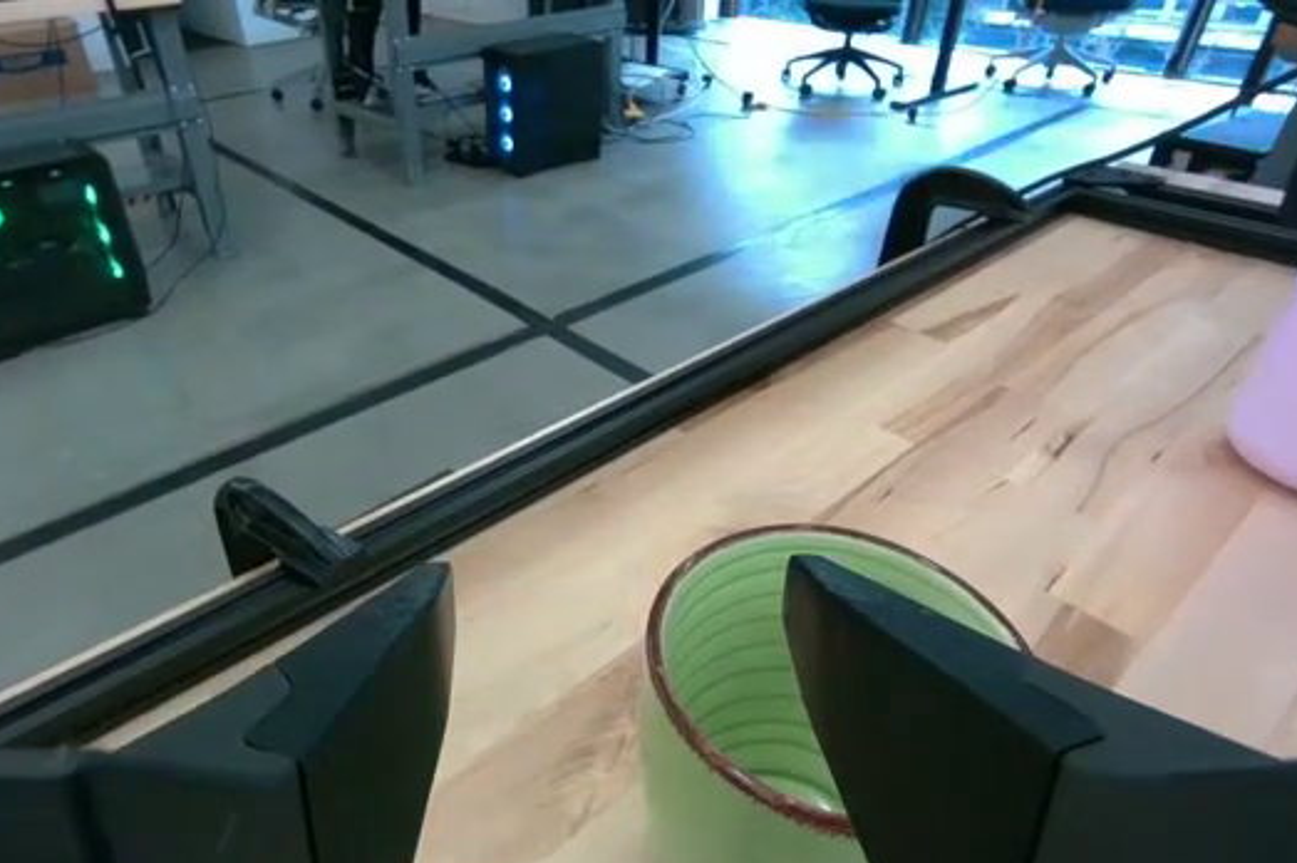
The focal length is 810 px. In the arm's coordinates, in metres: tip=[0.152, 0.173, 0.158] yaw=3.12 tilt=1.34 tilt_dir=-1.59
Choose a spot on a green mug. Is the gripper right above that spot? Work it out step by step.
Green mug: pixel (750, 829)
Spot straight below the gripper: below the picture
Gap right in the picture ≈ 0.033 m
Gap up in the picture ≈ 0.017 m
Picture right, in the arm's axes = (cos(yaw), sin(yaw)) = (cos(3.12), sin(3.12)) = (-1.000, 0.022)
Picture up, in the arm's axes = (-sin(yaw), cos(yaw)) = (-0.022, -1.000)
Move = gap right × picture right + gap up × picture up = 0.033 × (-1.000, 0.022) + 0.017 × (-0.022, -1.000) = (-0.033, -0.016) m
Target = tip + move = (0.152, 0.173) + (-0.033, -0.016) = (0.119, 0.157) m
Length of the move = √((-0.033)² + (-0.016)²) = 0.037 m
Lined up (within 0.02 m)? 0.037 ≥ 0.02, so no
